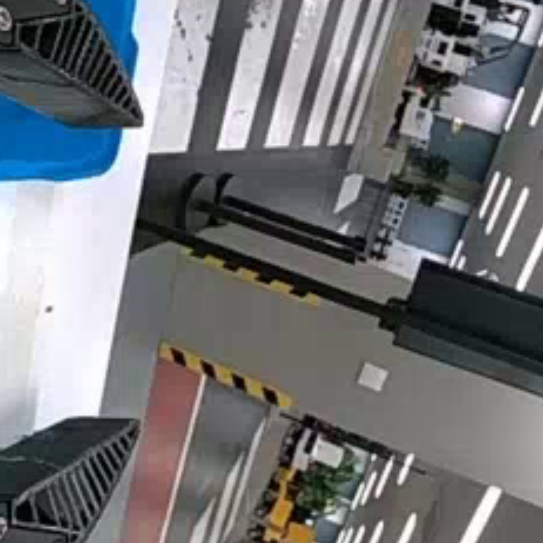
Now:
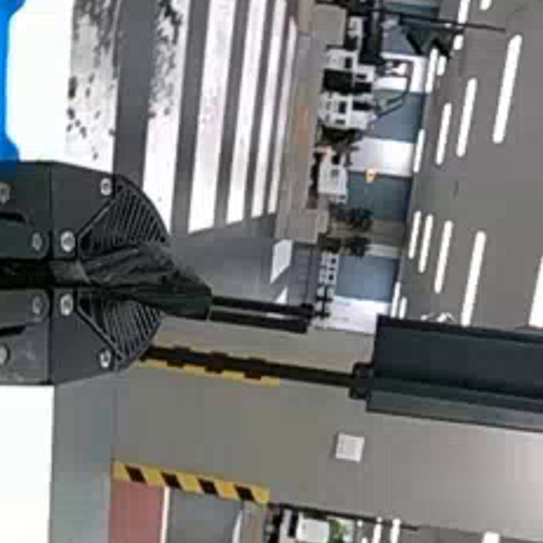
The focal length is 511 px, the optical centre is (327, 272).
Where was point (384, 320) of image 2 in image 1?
[428, 264]
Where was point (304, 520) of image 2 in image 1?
[321, 441]
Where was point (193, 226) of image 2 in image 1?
[269, 143]
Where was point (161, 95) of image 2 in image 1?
[260, 6]
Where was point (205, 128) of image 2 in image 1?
[298, 48]
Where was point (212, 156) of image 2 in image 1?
[300, 77]
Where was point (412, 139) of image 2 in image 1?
[510, 94]
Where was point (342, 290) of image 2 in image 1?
[403, 235]
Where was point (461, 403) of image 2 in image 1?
[483, 355]
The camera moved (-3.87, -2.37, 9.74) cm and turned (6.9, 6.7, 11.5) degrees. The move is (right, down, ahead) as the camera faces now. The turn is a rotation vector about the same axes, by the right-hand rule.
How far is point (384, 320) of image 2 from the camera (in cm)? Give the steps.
Same point in image 1: (428, 264)
Lens distortion: small
Without the rotation = (428, 264) rotated by (-6.9, -6.7, -11.5) degrees = (370, 311)
Shift in x = 370 - 384 = -14 px
Pixels from centre = 370 - 327 = 43 px
Depth = (focal length * move right - pixels from centre * move ahead) / shift = (511 * (-3.87) - 43 * 9.74) / (-14) = (-1977.57 - 418.82) / (-14) = -2396.39 / (-14) = 171.2 cm
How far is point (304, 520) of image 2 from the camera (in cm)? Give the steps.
Same point in image 1: (321, 441)
Lens distortion: small
Without the rotation = (321, 441) rotated by (-6.9, -6.7, -11.5) degrees = (302, 517)
Shift in y = 517 - 520 = -3 px, too small to triangulate
Depth ≈ 899.8 cm
